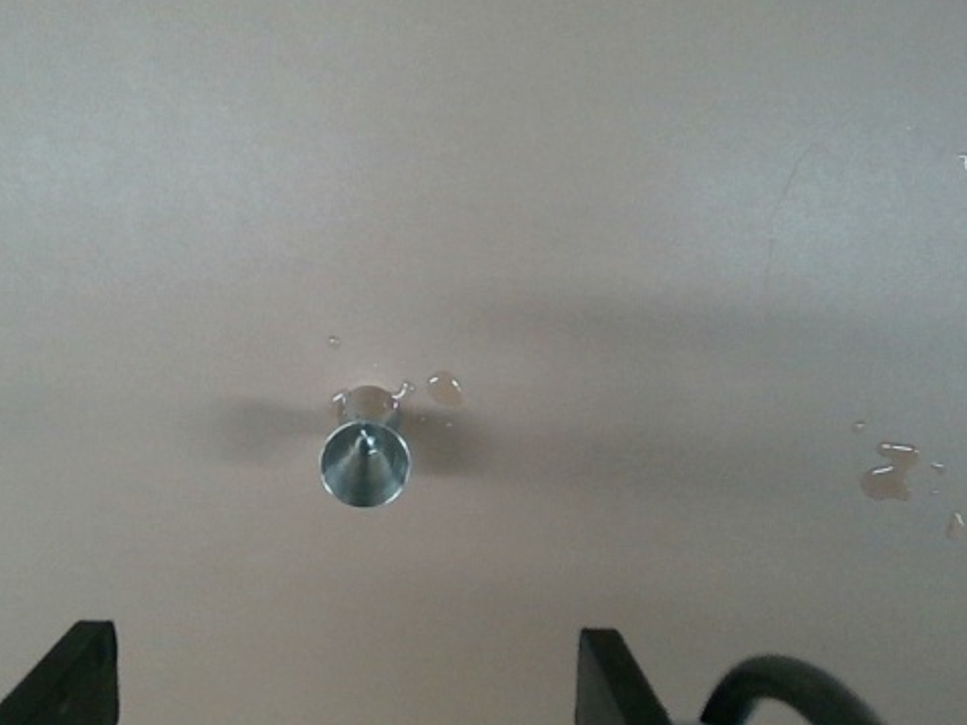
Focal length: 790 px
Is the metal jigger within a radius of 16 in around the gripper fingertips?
yes
